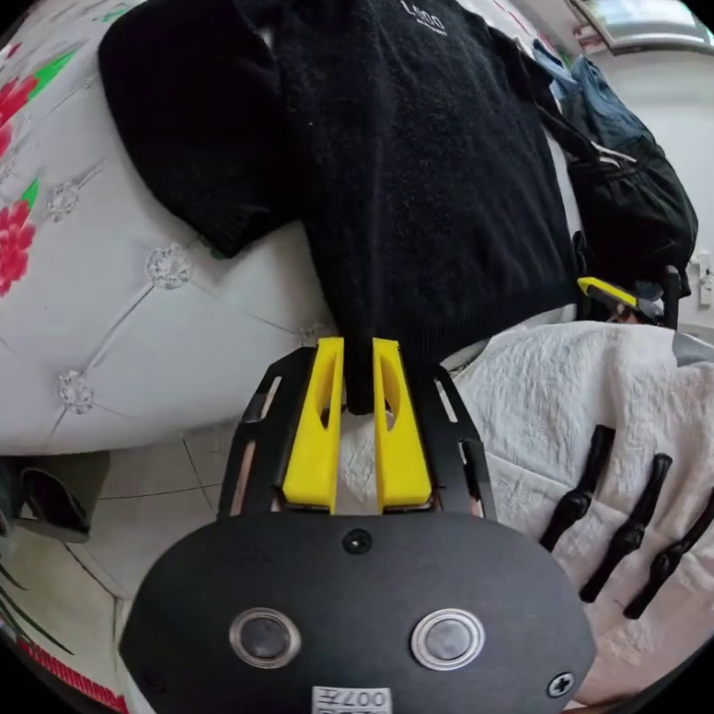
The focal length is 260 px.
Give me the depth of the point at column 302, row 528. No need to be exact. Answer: 0.05 metres
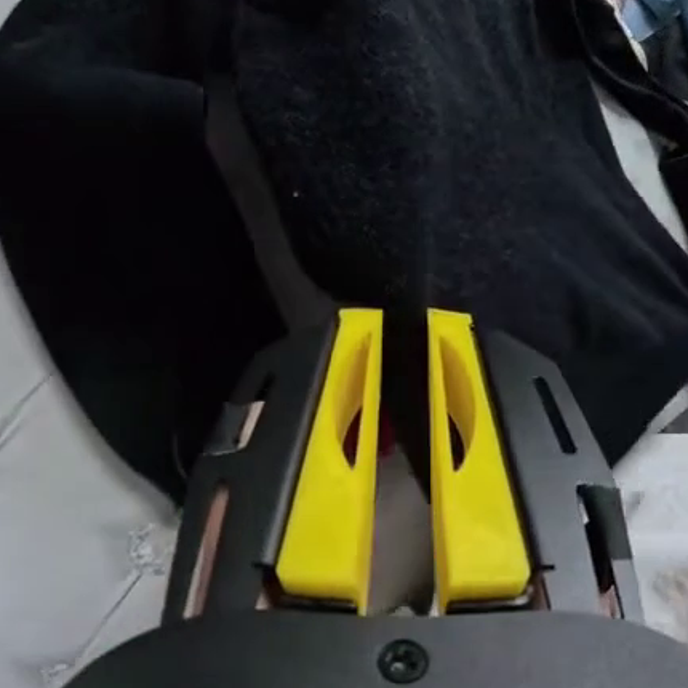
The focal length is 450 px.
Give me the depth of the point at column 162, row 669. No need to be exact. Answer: 0.05 metres
